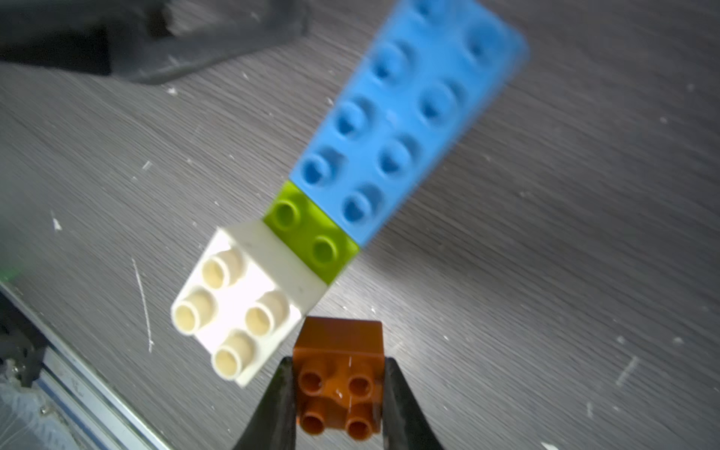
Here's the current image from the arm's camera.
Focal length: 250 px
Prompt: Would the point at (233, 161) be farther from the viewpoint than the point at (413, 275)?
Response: Yes

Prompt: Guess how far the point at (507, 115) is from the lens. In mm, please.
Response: 127 millimeters

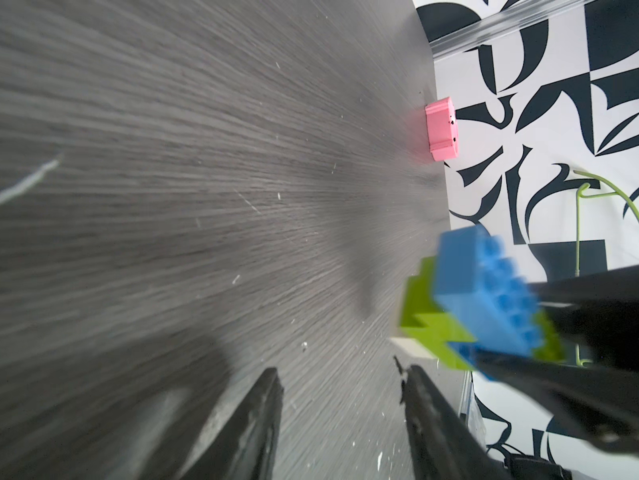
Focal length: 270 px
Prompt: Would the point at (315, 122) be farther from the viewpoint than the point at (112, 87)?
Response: Yes

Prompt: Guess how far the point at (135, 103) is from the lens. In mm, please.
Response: 79 millimeters

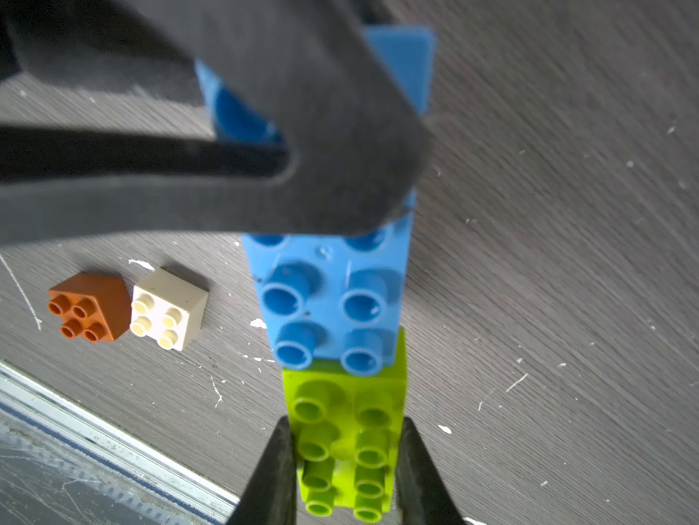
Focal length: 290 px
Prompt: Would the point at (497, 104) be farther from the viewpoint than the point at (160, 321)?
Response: No

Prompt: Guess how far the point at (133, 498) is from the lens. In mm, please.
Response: 317 millimeters

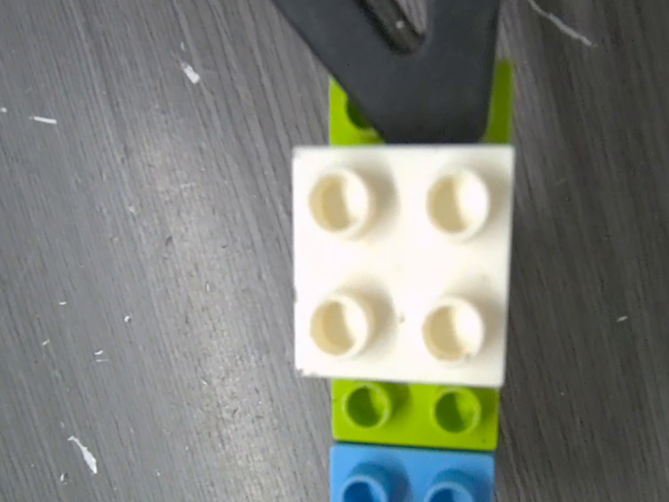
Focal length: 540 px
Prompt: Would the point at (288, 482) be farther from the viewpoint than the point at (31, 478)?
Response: No

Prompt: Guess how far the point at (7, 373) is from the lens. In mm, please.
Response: 223 millimeters

